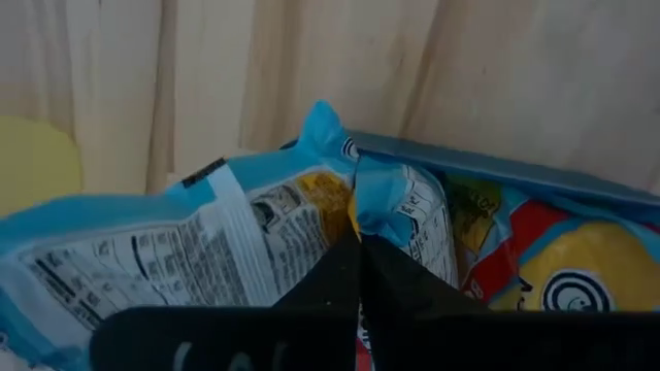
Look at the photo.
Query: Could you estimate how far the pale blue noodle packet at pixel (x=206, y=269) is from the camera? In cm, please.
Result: The camera is 9.1 cm from the pale blue noodle packet at pixel (x=206, y=269).
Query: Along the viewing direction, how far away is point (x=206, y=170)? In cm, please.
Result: It's roughly 10.8 cm from the lens.
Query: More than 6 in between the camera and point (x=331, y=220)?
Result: no
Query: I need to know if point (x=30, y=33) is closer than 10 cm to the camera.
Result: no
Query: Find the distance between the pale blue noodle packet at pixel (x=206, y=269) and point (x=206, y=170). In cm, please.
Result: Around 3.3 cm, point to point.
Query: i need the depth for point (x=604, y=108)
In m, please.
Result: Its depth is about 0.168 m.
